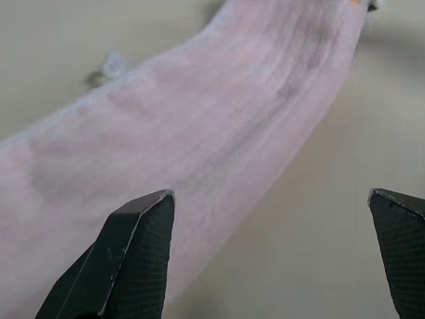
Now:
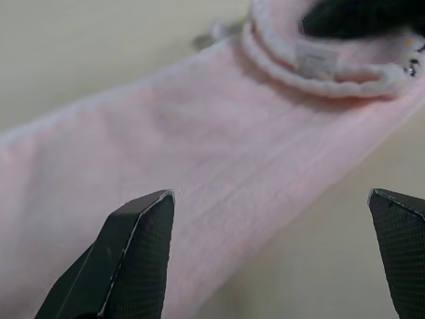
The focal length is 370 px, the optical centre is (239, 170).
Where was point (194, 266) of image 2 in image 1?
out of view
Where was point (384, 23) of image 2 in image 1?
moved
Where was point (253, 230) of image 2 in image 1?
hidden
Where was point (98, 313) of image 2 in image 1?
on the gripper
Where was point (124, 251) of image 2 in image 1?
on the gripper
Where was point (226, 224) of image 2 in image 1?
hidden
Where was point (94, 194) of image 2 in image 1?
out of view
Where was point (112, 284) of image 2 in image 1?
on the gripper
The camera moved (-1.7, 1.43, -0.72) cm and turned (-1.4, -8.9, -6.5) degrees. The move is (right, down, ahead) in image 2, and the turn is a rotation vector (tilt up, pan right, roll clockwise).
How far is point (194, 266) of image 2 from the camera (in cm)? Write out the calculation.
Same point in image 1: out of view, so can't triangulate
Estimated depth ≈ 13.2 cm
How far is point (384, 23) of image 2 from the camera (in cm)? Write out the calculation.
Same point in image 1: it moved, so can't triangulate
Estimated depth ≈ 22.6 cm
